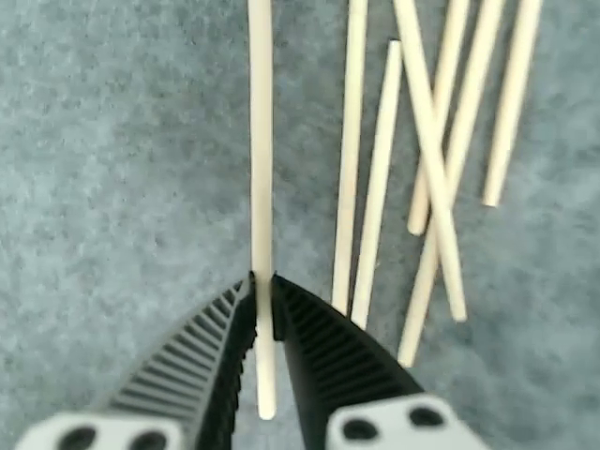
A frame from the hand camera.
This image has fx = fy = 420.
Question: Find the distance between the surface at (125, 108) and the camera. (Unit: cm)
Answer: 15.9

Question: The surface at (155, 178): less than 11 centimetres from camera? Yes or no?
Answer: No

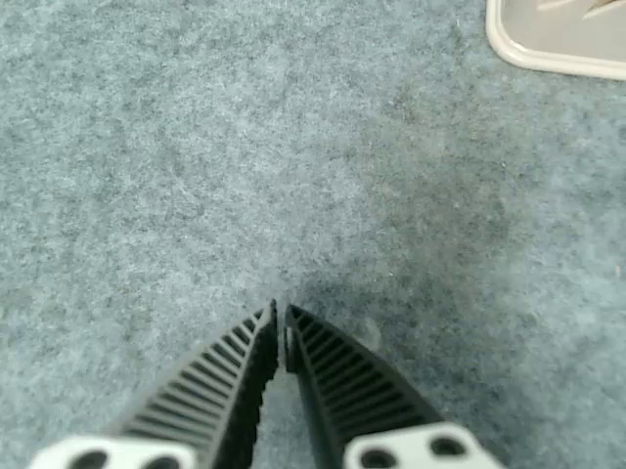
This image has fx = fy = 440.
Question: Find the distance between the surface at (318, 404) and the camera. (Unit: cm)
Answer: 8.7

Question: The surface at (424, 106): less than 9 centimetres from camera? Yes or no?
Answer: No

